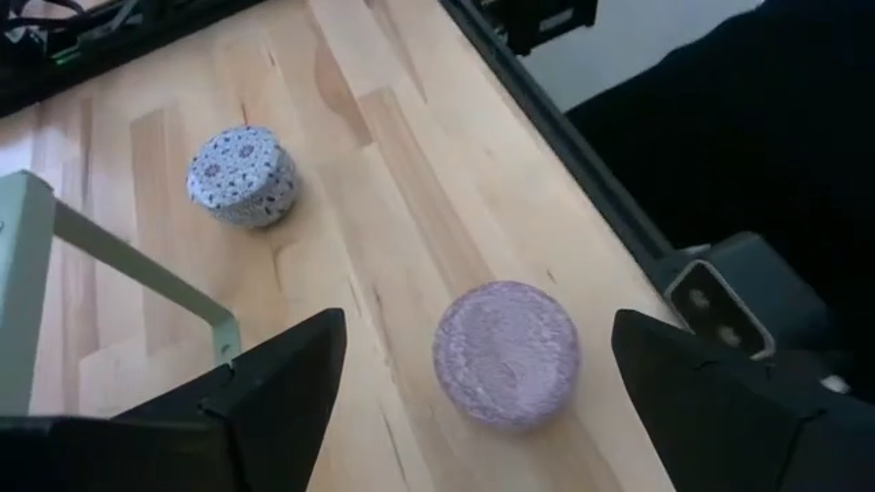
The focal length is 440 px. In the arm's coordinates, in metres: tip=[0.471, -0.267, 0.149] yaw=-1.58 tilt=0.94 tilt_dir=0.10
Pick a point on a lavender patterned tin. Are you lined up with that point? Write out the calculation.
Lavender patterned tin: at (509, 354)
Going straight down, the gripper lands at: (497, 407)
Offset right in the picture ≈ 0.006 m
Offset up in the picture ≈ 0.020 m
Picture right, in the arm's axes = (cos(yaw), sin(yaw)) = (cos(-1.58), sin(-1.58)) = (-0.009, -1.000)
Picture up, in the arm's axes = (-sin(yaw), cos(yaw)) = (1.000, -0.009)
Move = offset right × picture right + offset up × picture up = 0.006 × (-0.009, -1.000) + 0.020 × (1.000, -0.009) = (0.020, -0.006) m
Goal = tip + move = (0.471, -0.267) + (0.020, -0.006) = (0.491, -0.273) m
Length of the move = √(0.020² + (-0.006)²) = 0.021 m
Lined up (within 0.02 m)? 0.021 ≥ 0.02, so no
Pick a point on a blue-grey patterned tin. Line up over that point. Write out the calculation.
Blue-grey patterned tin: at (242, 174)
Going straight down, the gripper lands at: (497, 407)
Offset right in the picture ≈ -0.137 m
Offset up in the picture ≈ 0.133 m
Picture right, in the arm's axes = (cos(yaw), sin(yaw)) = (cos(-1.58), sin(-1.58)) = (-0.009, -1.000)
Picture up, in the arm's axes = (-sin(yaw), cos(yaw)) = (1.000, -0.009)
Move = offset right × picture right + offset up × picture up = -0.137 × (-0.009, -1.000) + 0.133 × (1.000, -0.009) = (0.134, 0.136) m
Goal = tip + move = (0.471, -0.267) + (0.134, 0.136) = (0.605, -0.131) m
Length of the move = √(0.134² + 0.136²) = 0.191 m
Lined up before the move (within 0.02 m)? 0.191 ≥ 0.02, so no
